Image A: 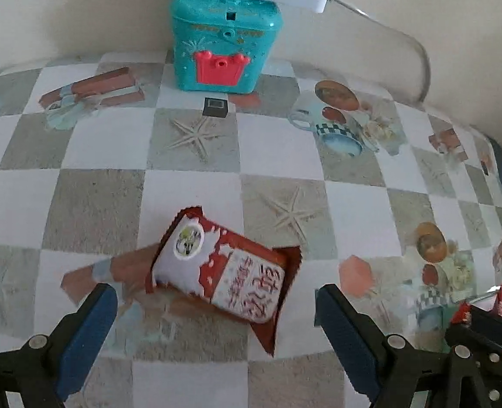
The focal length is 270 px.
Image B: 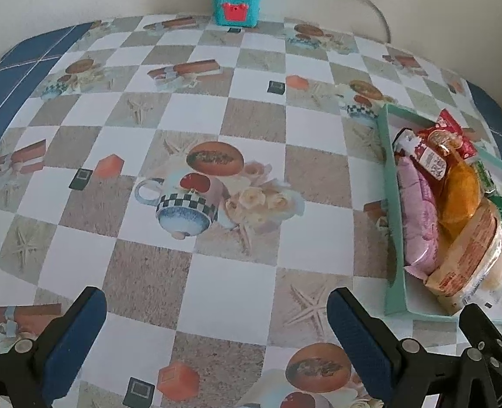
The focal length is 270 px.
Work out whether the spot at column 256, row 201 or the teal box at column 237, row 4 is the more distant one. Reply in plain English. Comparing how far the spot at column 256, row 201 and the teal box at column 237, row 4 are from the camera, the farther is the teal box at column 237, row 4.
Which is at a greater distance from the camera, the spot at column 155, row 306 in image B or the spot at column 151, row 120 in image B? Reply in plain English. For the spot at column 155, row 306 in image B versus the spot at column 151, row 120 in image B, the deeper object is the spot at column 151, row 120 in image B.
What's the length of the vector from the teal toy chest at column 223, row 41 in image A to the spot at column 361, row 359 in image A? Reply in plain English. The actual distance between the teal toy chest at column 223, row 41 in image A and the spot at column 361, row 359 in image A is close to 19.7 cm.
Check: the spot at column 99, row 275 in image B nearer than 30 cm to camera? yes
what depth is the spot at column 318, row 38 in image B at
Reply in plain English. Judging by eye, the spot at column 318, row 38 in image B is 38.7 cm from the camera.
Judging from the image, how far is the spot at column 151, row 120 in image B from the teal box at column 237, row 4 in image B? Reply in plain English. From the spot at column 151, row 120 in image B to the teal box at column 237, row 4 in image B it is 26.2 cm.
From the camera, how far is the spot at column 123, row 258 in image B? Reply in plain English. Looking through the camera, the spot at column 123, row 258 in image B is about 19.2 cm away.
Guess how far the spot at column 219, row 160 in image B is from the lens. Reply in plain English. The spot at column 219, row 160 in image B is at a depth of 24.5 cm.
